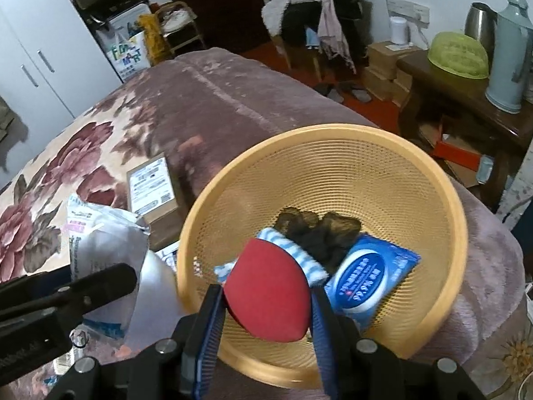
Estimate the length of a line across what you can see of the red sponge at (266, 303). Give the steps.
Physical size ≈ 3.8 cm
Edge pixels: (251, 333), (292, 257)
Size in pixels = √((292 − 251)² + (333 − 257)²) = 86 px
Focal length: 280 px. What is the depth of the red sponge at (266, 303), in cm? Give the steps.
Distance = focal length × physical size ÷ size in pixels = 280 × 3.8 ÷ 86 = 12.4 cm
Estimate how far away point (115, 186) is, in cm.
57.7
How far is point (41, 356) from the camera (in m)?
0.073
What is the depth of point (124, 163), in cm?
61.9
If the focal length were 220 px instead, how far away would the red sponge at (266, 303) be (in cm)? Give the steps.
Distance = focal length × physical size ÷ size in pixels = 220 × 3.8 ÷ 86 = 9.7 cm
